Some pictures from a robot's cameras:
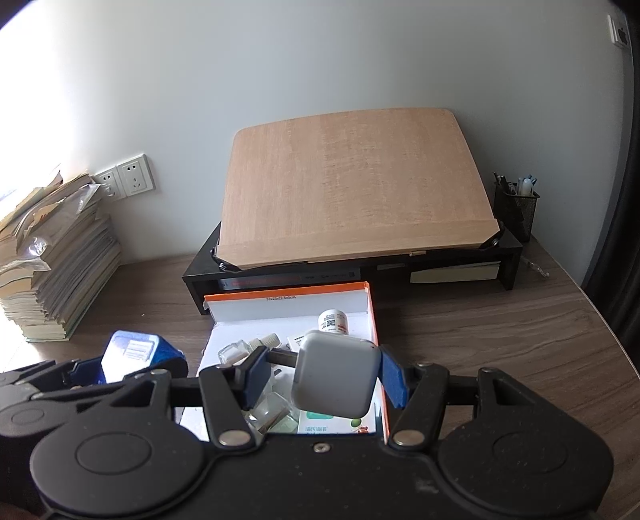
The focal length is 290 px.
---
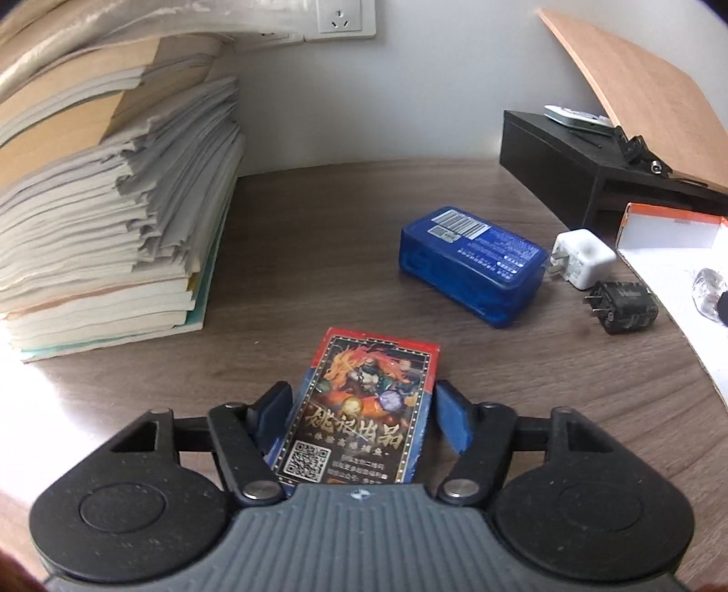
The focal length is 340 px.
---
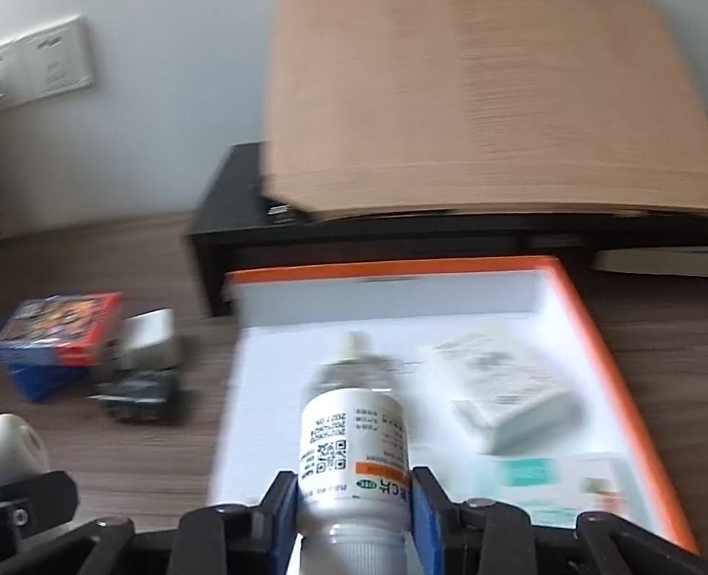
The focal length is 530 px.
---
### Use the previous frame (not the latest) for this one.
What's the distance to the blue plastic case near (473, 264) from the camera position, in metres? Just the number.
0.187

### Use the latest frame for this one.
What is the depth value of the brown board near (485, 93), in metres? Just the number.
0.404

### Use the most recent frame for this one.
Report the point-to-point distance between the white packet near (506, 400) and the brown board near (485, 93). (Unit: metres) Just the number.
0.249

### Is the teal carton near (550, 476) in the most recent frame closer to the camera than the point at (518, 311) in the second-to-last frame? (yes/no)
no

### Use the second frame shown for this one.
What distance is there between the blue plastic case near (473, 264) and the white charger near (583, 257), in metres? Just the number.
0.093

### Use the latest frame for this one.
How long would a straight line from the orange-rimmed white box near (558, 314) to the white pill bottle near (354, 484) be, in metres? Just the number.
0.268

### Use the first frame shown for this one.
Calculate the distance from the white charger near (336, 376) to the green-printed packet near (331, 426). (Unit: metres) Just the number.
0.143

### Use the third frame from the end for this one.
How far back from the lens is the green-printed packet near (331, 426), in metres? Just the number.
0.239

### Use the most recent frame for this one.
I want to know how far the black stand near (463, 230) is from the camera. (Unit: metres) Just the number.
0.376

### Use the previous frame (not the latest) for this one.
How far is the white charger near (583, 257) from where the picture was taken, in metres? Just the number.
0.201

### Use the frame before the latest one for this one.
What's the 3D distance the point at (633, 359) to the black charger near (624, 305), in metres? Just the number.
0.035

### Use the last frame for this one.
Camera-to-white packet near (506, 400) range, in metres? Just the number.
0.288

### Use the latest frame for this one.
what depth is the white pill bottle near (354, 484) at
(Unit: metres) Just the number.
0.118

